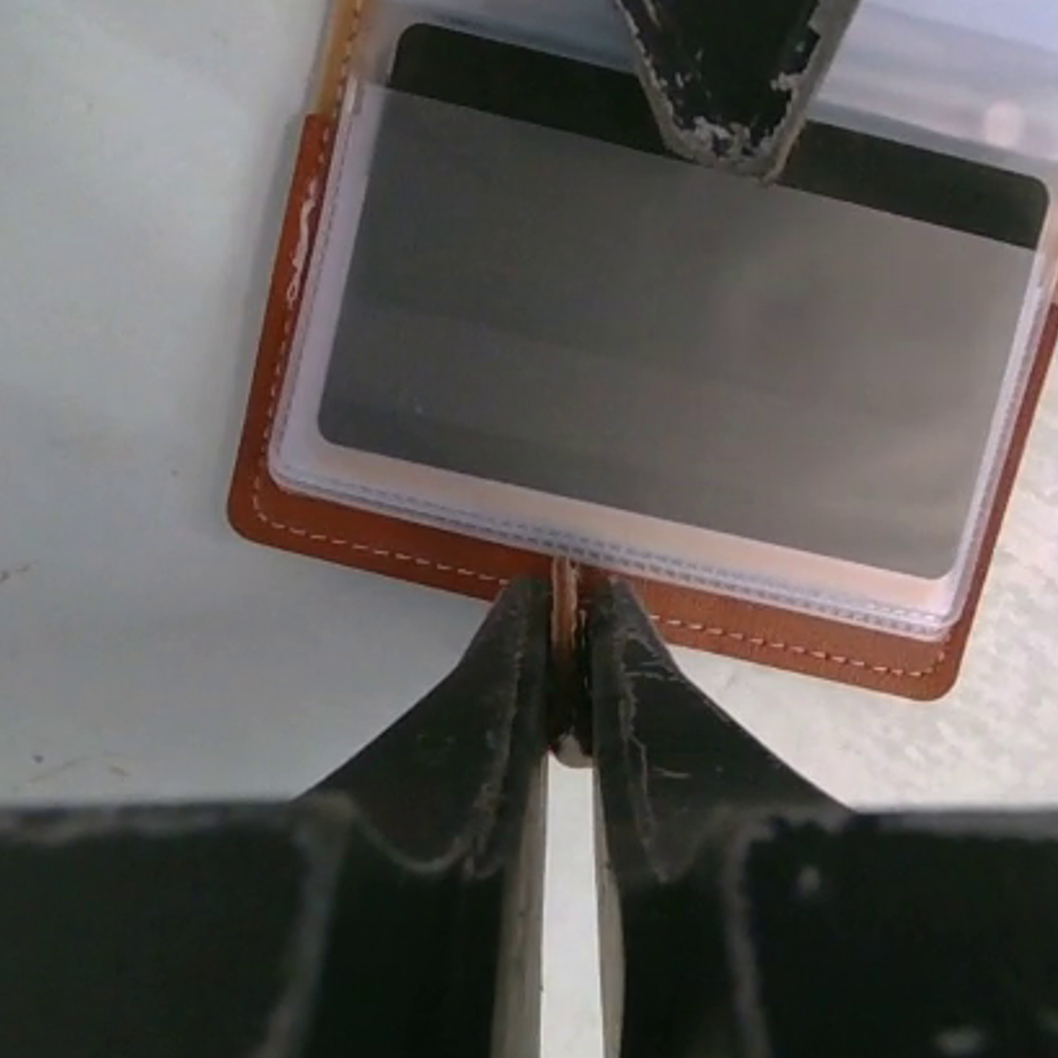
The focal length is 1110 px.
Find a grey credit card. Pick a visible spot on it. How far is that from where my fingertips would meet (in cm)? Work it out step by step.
Where the fingertips would meet: at (573, 602), depth ≈ 14.9 cm
Grey credit card: at (673, 342), depth ≈ 15.3 cm
Ahead = object depth − fingertip depth = 15.3 − 14.9 = 0.4 cm
Right of the fingertips ≈ 1.4 cm
Down from the fingertips ≈ -3.5 cm
Total distance = √(ahead² + right² + down²) = √(0.4² + 1.4² + (-3.5)²) = 3.8 cm
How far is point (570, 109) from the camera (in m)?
0.148
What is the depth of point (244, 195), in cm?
15.0
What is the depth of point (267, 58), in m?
0.147
